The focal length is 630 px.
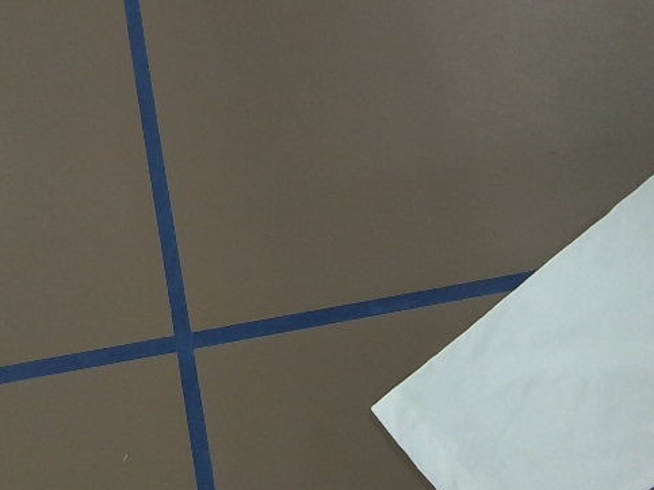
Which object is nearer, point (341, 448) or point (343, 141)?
point (341, 448)

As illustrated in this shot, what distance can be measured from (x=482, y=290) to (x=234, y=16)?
242 millimetres

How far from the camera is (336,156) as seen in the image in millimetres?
410

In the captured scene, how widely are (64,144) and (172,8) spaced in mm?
116

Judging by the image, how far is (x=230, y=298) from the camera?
15.02 inches

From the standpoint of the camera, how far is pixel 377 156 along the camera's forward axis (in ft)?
1.353

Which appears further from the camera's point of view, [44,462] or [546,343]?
[546,343]

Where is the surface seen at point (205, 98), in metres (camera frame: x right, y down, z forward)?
(-0.079, -0.095, 0.409)

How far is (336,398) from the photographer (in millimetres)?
375

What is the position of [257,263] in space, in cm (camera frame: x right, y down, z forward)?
(-4.3, 1.1, 38.8)

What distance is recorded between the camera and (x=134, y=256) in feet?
1.249

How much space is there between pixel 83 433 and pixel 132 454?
0.031 m

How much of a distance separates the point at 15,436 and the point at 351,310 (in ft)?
0.688

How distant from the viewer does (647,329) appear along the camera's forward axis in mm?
404

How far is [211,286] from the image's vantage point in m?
0.382

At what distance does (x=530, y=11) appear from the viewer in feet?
1.471

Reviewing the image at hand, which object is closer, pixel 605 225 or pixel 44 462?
pixel 44 462

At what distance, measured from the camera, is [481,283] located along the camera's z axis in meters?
0.401

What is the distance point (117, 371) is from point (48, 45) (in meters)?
0.216

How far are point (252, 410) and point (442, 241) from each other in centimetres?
15.8

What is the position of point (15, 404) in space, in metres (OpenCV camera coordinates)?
(-0.181, 0.092, 0.354)
